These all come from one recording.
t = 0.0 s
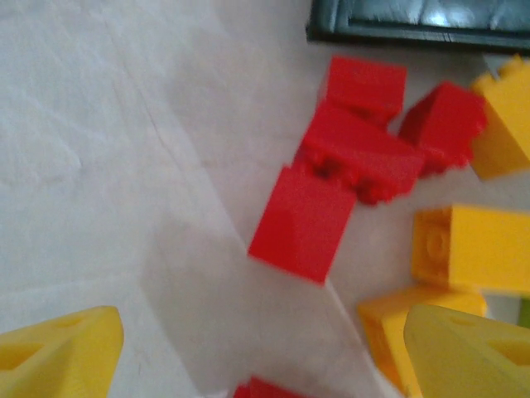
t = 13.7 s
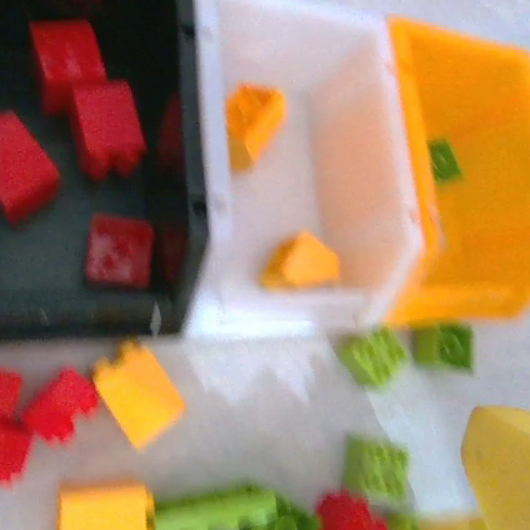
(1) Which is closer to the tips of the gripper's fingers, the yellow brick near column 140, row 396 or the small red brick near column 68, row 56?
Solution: The yellow brick.
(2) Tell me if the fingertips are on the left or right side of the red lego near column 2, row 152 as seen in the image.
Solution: Right.
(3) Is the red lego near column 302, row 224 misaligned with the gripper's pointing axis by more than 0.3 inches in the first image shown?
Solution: Yes.
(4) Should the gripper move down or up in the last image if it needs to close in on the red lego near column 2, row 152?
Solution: Up.
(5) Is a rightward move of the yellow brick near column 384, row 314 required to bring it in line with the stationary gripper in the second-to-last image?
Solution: No.
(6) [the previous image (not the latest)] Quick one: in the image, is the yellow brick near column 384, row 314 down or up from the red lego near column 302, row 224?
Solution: Down.
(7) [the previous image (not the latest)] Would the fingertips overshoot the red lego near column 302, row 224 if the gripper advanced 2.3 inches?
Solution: Yes.
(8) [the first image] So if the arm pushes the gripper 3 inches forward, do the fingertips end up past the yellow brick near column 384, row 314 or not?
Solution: Yes.
